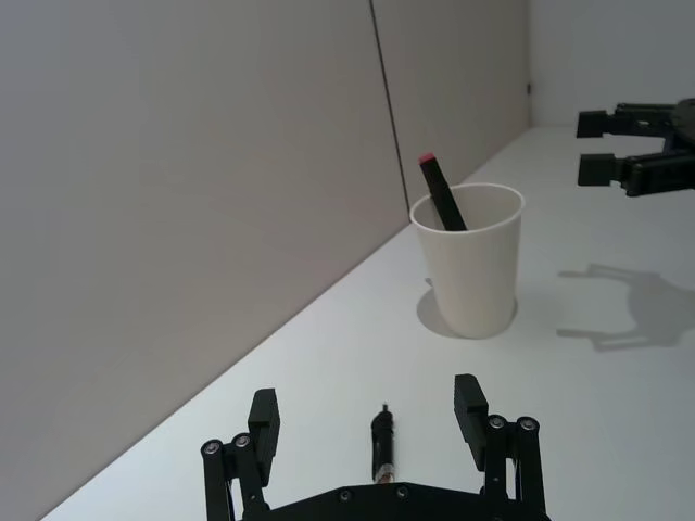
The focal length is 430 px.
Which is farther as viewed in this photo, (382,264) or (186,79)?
(382,264)

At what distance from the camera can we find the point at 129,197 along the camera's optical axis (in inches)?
12.58

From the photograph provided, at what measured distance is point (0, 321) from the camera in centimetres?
27.5

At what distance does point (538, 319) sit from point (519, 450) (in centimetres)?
25.6

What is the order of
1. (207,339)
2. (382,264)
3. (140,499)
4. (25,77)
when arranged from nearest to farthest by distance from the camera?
(25,77), (140,499), (207,339), (382,264)

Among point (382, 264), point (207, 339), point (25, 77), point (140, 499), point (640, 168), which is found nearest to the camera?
point (640, 168)

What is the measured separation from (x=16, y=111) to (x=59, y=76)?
3.4 cm

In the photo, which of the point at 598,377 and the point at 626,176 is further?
the point at 598,377

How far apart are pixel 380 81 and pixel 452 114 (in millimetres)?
162

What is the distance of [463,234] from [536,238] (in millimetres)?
224

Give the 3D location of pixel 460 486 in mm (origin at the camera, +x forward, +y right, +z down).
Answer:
(262, 69, 144)

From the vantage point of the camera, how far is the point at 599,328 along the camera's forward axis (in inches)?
13.98

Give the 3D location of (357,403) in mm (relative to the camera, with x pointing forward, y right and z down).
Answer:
(332, 7, 116)

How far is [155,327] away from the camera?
353 millimetres

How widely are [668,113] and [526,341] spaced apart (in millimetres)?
194

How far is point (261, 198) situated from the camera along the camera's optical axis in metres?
0.407

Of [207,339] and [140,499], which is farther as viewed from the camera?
[207,339]

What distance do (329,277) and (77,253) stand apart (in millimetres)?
256

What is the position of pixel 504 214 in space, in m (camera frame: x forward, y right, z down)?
(0.352, 0.128, -0.033)

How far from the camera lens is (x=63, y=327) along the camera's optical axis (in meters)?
0.302

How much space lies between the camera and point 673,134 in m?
0.265

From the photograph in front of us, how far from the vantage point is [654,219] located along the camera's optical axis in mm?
480

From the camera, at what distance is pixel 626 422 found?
0.280m
